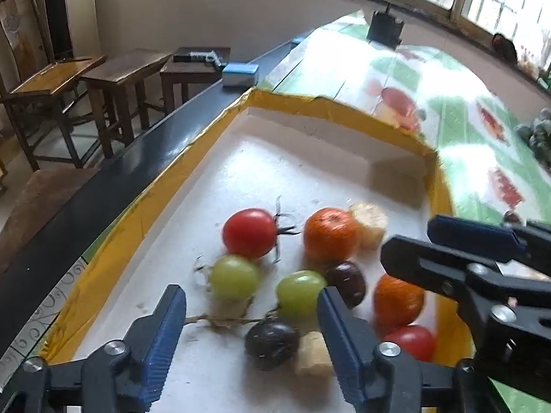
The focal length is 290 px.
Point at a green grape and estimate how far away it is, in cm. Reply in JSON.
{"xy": [234, 278], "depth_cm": 15.1}
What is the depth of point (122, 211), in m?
0.20
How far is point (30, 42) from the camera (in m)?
0.95
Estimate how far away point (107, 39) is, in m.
1.42
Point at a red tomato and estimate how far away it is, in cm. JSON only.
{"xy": [415, 340], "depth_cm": 12.9}
